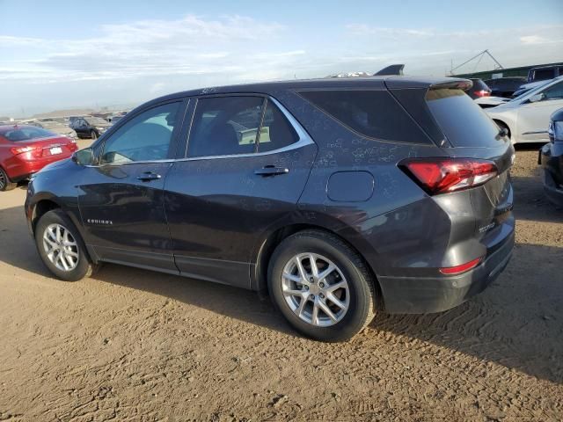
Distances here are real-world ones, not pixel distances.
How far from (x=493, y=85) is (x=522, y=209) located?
827 inches

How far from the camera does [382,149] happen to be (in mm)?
2969

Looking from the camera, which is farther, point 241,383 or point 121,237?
point 121,237

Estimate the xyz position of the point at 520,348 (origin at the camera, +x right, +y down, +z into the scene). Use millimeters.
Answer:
(1545, 891, 3104)

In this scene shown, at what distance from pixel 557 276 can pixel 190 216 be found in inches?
123

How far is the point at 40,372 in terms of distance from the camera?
3225 millimetres

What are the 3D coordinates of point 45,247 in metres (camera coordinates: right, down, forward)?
(-2.40, 0.37, 4.88)

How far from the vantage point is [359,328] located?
124 inches

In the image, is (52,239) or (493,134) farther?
(52,239)

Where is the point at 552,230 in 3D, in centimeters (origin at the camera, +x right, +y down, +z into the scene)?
(298, 22, 529)

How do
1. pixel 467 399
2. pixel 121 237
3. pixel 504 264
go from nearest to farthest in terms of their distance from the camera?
pixel 467 399 → pixel 504 264 → pixel 121 237

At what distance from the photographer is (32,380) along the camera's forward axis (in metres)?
3.13

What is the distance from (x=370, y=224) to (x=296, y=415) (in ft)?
3.85

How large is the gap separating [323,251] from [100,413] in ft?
5.35

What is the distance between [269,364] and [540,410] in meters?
1.56

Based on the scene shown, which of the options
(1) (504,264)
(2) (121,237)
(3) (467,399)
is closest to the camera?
(3) (467,399)

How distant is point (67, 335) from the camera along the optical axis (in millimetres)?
3715

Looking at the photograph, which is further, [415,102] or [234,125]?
[234,125]

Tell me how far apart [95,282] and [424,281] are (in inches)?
131

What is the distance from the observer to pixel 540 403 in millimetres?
2576

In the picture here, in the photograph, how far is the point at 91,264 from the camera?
15.5 ft

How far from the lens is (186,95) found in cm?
399

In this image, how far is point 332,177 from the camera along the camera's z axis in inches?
120
